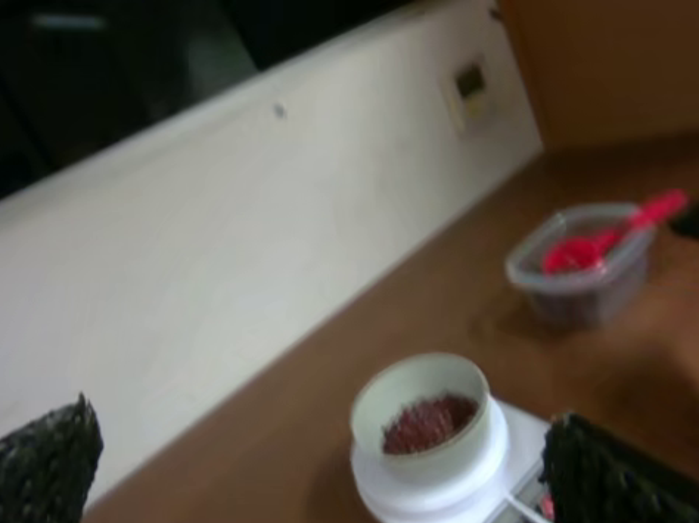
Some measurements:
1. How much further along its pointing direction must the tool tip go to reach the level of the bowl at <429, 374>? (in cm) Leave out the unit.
29.0
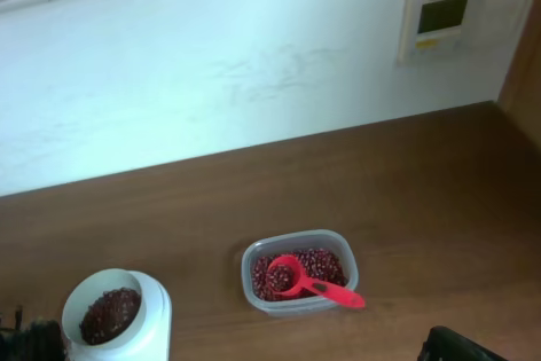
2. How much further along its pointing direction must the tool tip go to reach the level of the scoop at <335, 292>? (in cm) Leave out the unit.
32.6
